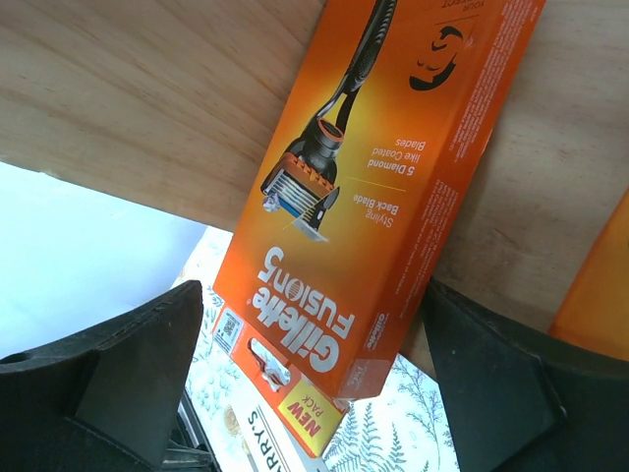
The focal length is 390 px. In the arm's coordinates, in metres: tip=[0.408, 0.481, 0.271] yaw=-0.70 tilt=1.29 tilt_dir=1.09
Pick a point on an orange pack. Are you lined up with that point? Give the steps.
Orange pack: at (364, 216)
Going straight down, the gripper lands at: (311, 289)
Gap right in the picture ~ 0.025 m
Gap up in the picture ~ 0.024 m
Picture right, in the arm's axes = (cos(yaw), sin(yaw)) = (cos(-0.70), sin(-0.70)) = (0.765, -0.644)
Picture up, in the arm's axes = (-sin(yaw), cos(yaw)) = (0.644, 0.765)
Move = gap right * picture right + gap up * picture up = 0.025 * (0.765, -0.644) + 0.024 * (0.644, 0.765) = (0.035, 0.002) m
New position = tip + move = (0.408, 0.481) + (0.035, 0.002) = (0.443, 0.483) m
Distance to move = sqrt(0.035**2 + 0.002**2) = 0.035 m
Lined up (within 0.02 m)? 0.035 >= 0.02, so no
